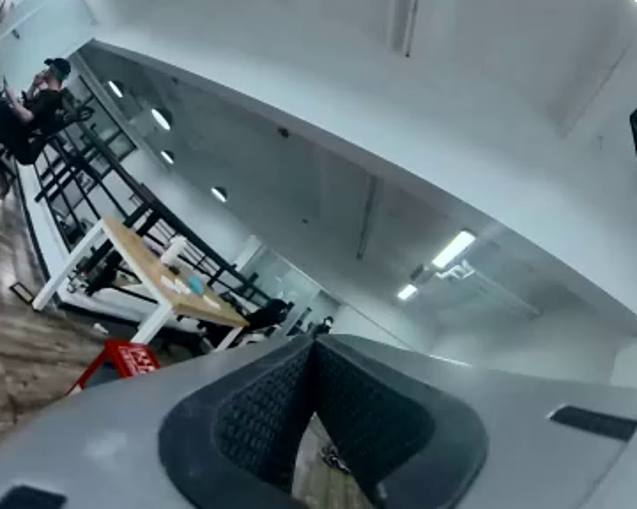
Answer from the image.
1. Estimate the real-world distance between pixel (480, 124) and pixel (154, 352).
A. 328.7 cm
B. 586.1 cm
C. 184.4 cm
A. 328.7 cm
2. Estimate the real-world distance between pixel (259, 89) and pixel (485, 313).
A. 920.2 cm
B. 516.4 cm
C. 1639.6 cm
B. 516.4 cm
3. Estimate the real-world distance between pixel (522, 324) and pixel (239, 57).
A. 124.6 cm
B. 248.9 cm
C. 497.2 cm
C. 497.2 cm
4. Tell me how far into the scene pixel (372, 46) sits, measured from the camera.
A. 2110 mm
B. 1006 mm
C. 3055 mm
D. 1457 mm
A. 2110 mm
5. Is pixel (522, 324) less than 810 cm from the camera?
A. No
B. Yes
B. Yes
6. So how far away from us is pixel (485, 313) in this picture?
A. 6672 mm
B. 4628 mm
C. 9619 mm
B. 4628 mm
